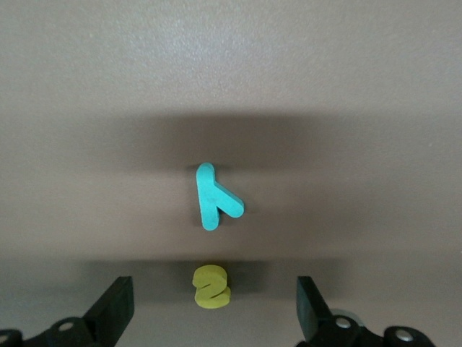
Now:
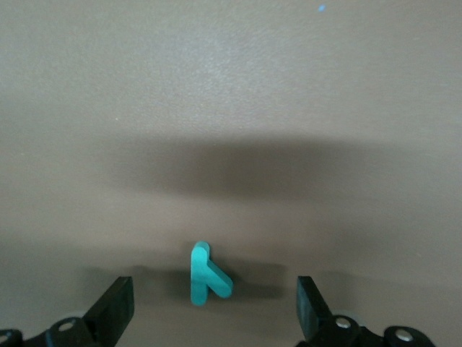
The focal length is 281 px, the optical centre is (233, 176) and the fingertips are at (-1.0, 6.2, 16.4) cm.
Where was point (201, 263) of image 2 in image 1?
[207, 183]
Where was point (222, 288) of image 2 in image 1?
[234, 207]
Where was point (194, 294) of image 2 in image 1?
[205, 218]
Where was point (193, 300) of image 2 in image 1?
[205, 225]
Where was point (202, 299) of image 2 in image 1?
[214, 223]
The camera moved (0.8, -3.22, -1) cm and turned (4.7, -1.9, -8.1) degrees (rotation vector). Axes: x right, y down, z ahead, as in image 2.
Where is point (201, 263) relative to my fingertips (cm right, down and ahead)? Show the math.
Same point in image 1: (207, 183)
Lens distortion: small
Corrected for the turn = (207, 183) rotated by (-4.7, 1.9, 8.1) degrees = (214, 203)
Parallax in y = 203 − 263 = -60 px
Pixels from centre = 203 − 176 = 27 px
Depth = (focal length × move down − pixels from centre × move ahead) / parallax = (281 × (-3.22) − 27 × (-1)) / (-60) = (-904.82 − (-27)) / (-60) = -877.82 / (-60) = 14.6 cm
Right of the camera = (x − centre x) × depth / focal length = (201 − 233) × 14.6 / 281 = -1.7 cm
Down from the camera = (y − centre y) × depth / focal length = (263 − 176) × 14.6 / 281 = 4.5 cm
Offset = (right, down, depth) − fingertips = (-1.7, 4.5, 14.6) − (-1.0, 6.2, 16.4) = (-0.7, -1.7, -1.8) cm
Would closing now pinch that exact spot? no
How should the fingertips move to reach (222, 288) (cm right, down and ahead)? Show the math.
Same point in image 1: (234, 207)
Lens distortion: small
Corrected for the turn = (234, 207) rotated by (-4.7, 1.9, 8.1) degrees = (237, 231)
Parallax in y = 231 − 288 = -57 px
Pixels from centre = 231 − 176 = 55 px
Depth = (focal length × move down − pixels from centre × move ahead) / parallax = (281 × (-3.22) − 55 × (-1)) / (-57) = (-904.82 − (-55)) / (-57) = -849.82 / (-57) = 14.9 cm
Right of the camera = (x − centre x) × depth / focal length = (222 − 233) × 14.9 / 281 = -0.6 cm
Down from the camera = (y − centre y) × depth / focal length = (288 − 176) × 14.9 / 281 = 5.9 cm
Offset = (right, down, depth) − fingertips = (-0.6, 5.9, 14.9) − (-1.0, 6.2, 16.4) = (0.4, -0.3, -1.5) cm
Would closing now pinch that exact spot? yes
